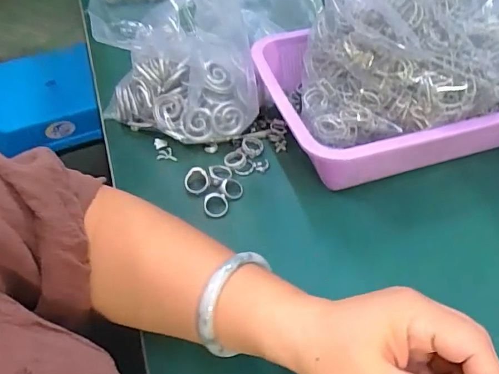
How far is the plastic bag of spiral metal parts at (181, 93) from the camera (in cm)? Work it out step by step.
Edge pixels: (113, 92), (259, 107)
True size ≈ 16.5 cm
Size in the image = √((259 - 113)² + (107 - 92)²) = 147 px
Focal length ≈ 430 px
Depth = focal length · true size / size in the image = 430 · 16.5 / 147 = 48.3 cm
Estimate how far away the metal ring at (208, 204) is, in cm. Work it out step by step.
Edge pixels: (202, 206), (229, 206)
True size ≈ 2.6 cm
Size in the image = 229 - 202 = 27 px
Depth = focal length · true size / size in the image = 430 · 2.6 / 27 = 41.4 cm
